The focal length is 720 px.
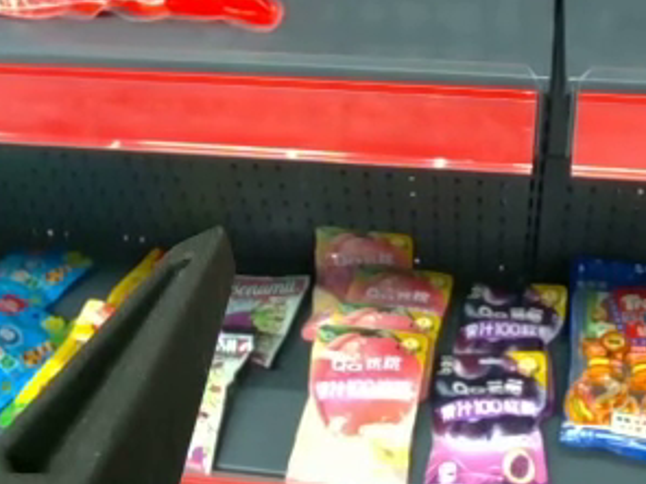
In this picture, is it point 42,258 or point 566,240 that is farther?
point 42,258

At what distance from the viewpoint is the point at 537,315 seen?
2.369 feet

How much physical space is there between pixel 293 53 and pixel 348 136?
0.052m

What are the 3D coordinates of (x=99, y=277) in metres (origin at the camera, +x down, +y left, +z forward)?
(0.045, 0.258, 0.912)

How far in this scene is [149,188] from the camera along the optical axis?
87.2 centimetres

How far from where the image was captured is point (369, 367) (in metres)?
0.688

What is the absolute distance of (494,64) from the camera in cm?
35.3

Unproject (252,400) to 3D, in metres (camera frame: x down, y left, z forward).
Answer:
(0.155, 0.067, 0.720)

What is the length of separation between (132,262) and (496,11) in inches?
25.12

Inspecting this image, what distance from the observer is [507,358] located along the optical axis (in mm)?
690

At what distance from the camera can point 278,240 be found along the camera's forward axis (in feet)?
2.855

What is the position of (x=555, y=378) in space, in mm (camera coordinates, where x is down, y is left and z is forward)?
(133, -224, 670)

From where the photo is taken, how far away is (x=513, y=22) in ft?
1.271

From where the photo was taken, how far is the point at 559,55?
1.210ft

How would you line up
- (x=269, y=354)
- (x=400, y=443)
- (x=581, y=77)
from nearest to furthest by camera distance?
(x=581, y=77), (x=400, y=443), (x=269, y=354)

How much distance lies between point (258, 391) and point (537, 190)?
1.130 ft

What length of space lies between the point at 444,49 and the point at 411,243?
17.67 inches

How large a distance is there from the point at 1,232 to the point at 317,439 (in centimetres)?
54.3

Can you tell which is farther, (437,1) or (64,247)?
(64,247)

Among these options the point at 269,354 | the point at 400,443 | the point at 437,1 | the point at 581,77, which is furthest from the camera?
the point at 269,354

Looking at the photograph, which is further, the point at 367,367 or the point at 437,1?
the point at 367,367

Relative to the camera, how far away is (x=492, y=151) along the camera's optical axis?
350 mm

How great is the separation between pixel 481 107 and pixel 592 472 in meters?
0.400
